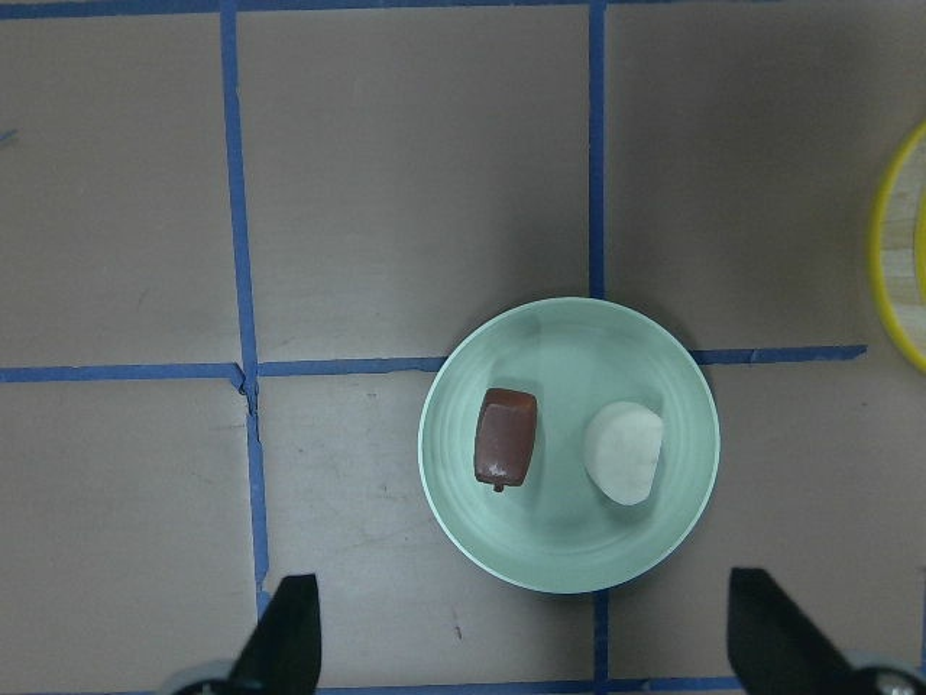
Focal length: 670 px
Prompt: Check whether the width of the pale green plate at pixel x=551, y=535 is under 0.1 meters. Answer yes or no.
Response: no

